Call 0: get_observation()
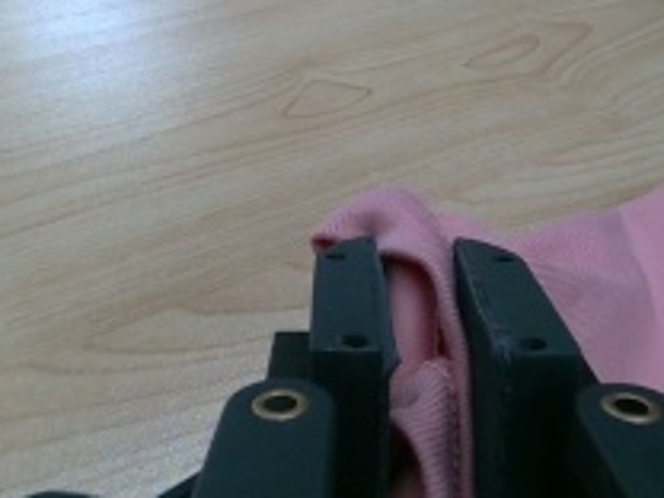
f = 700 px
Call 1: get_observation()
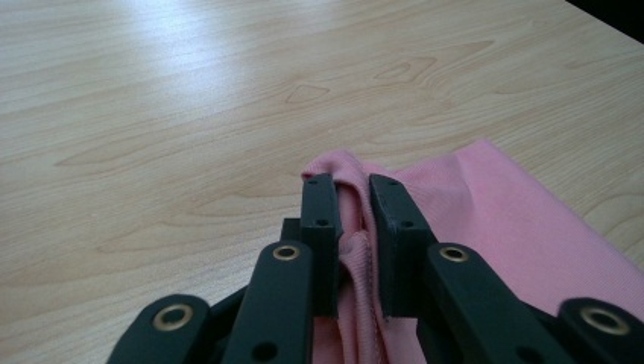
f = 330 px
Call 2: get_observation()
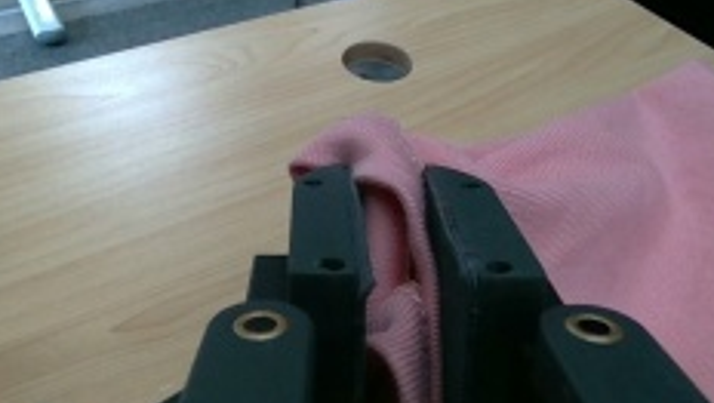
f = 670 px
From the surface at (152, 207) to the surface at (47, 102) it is 0.11 m.
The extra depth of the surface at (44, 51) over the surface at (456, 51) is 1.01 m.
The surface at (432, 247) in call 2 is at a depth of 0.10 m.
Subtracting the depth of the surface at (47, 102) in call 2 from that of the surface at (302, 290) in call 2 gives -0.32 m.
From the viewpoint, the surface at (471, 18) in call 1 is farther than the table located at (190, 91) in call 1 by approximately 0.10 m.
